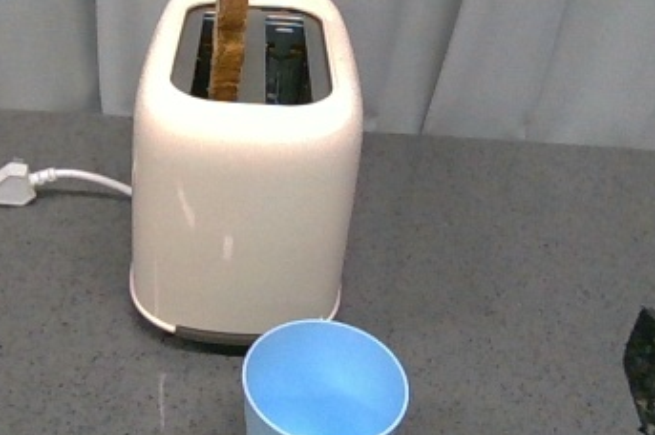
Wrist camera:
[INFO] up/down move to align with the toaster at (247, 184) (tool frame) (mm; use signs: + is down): 134
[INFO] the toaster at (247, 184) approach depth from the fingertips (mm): 278
